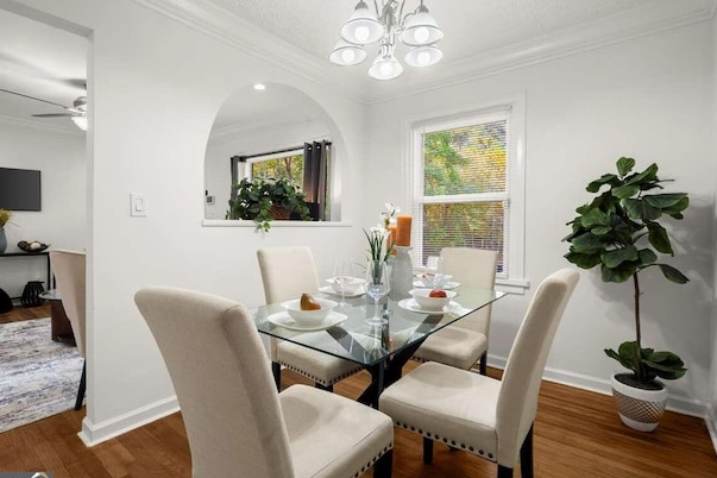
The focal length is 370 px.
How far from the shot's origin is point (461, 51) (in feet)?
9.68

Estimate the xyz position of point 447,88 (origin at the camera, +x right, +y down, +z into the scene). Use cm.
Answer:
(78, -132, 327)

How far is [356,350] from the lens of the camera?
4.26 ft

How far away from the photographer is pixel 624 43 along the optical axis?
98.7 inches

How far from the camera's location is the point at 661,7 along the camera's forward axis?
7.57ft

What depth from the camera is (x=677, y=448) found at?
193cm

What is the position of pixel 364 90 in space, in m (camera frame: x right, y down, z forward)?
(0.06, -1.44, 3.63)

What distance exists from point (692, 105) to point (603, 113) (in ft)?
1.51

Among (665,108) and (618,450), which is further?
(665,108)

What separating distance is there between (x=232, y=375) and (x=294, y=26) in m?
2.51

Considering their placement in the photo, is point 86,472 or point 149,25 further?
point 149,25

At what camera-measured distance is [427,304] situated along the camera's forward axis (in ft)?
5.76

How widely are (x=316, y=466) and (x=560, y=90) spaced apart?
2.91m

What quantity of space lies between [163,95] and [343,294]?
1583 mm

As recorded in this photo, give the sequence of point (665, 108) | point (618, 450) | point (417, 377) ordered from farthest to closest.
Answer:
point (665, 108), point (618, 450), point (417, 377)

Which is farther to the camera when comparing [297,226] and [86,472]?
[297,226]

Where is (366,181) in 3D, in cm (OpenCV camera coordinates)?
(8, -58, 377)

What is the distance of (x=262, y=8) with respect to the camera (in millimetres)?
2379

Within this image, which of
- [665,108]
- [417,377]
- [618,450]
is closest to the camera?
[417,377]

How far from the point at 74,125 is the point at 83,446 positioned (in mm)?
5251

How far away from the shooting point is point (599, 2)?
2335mm

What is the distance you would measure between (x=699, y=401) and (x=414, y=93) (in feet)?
10.1

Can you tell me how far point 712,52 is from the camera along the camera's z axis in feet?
7.25
